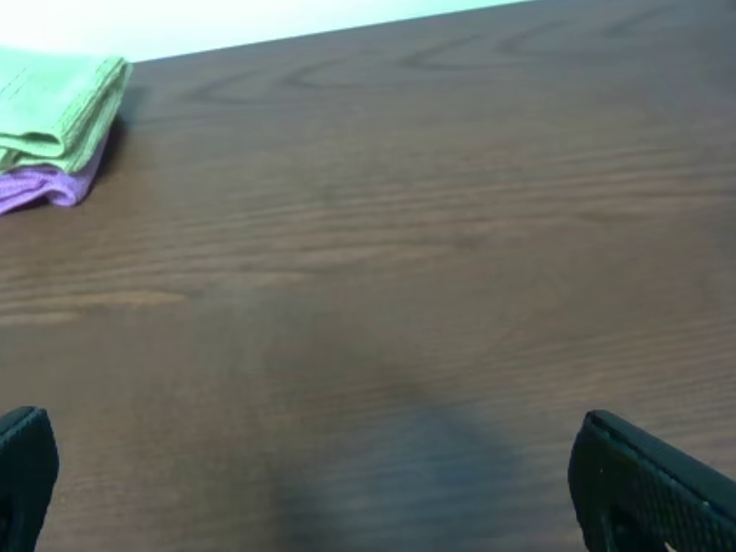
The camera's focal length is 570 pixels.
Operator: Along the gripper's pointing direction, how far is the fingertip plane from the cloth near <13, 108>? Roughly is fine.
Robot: Roughly 13 in.
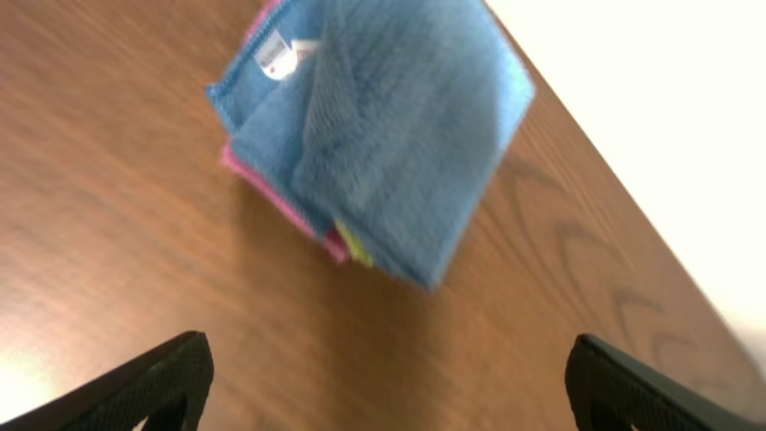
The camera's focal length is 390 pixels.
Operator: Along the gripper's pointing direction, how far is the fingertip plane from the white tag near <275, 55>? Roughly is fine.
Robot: Roughly 4 in.
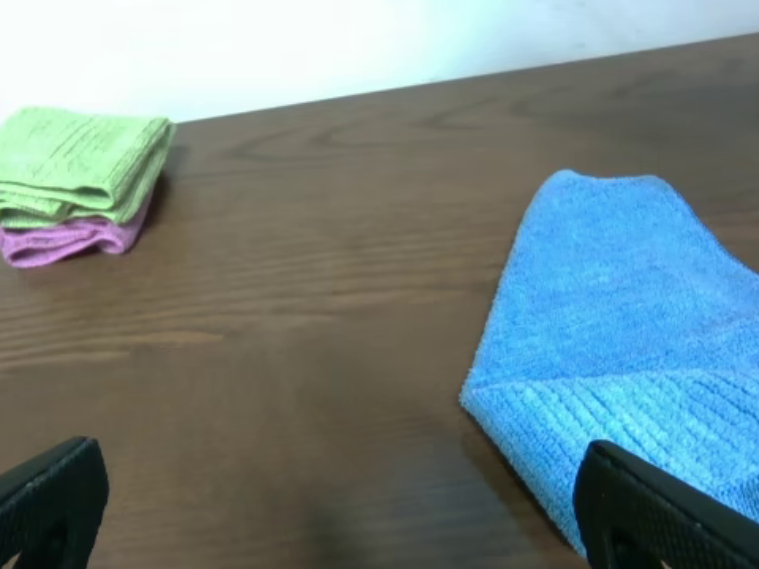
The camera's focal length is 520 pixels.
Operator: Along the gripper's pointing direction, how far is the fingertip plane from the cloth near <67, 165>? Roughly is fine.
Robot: Roughly 13 in.
